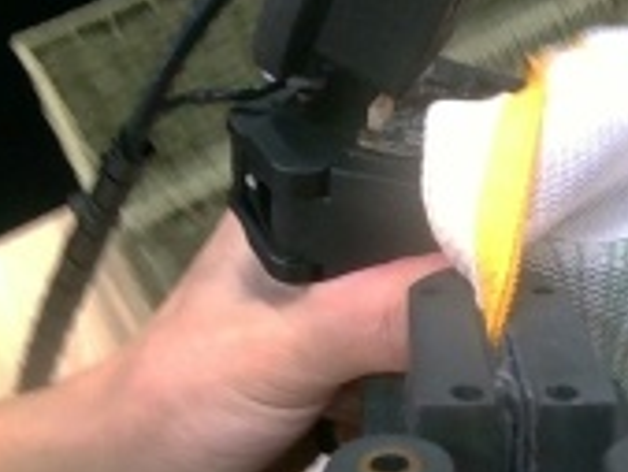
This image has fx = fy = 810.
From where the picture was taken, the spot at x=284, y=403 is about 18.0 centimeters away.
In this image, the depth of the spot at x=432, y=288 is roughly 11.0 centimeters.
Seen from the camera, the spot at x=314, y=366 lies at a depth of 17.1 centimeters.
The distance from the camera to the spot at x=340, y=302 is 16.5 centimeters.
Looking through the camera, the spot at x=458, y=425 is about 7.6 centimeters away.
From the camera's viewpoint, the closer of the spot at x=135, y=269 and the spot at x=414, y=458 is the spot at x=414, y=458.
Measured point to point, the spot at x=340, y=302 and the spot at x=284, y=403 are 3.0 centimeters apart.
